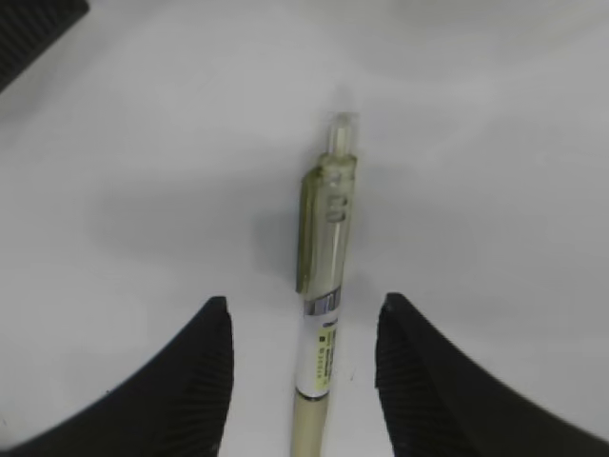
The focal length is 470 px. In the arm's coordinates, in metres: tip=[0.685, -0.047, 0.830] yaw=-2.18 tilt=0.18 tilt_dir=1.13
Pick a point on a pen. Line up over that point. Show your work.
Pen: pixel (324, 287)
Spot straight below the gripper: (314, 258)
Gap right in the image ≈ 0.004 m
Gap up in the image ≈ -0.009 m
Image right, in the arm's axes = (cos(yaw), sin(yaw)) = (cos(-2.18), sin(-2.18)) = (-0.572, -0.820)
Image up, in the arm's axes = (-sin(yaw), cos(yaw)) = (0.820, -0.572)
Move = gap right × image right + gap up × image up = 0.004 × (-0.572, -0.820) + (-0.009) × (0.820, -0.572) = (-0.010, 0.002) m
Goal = tip + move = (0.685, -0.047) + (-0.010, 0.002) = (0.675, -0.045) m
Length of the move = √((-0.010)² + 0.002²) = 0.010 m
Lined up before the move (within 0.02 m)? 0.010 < 0.02, so yes
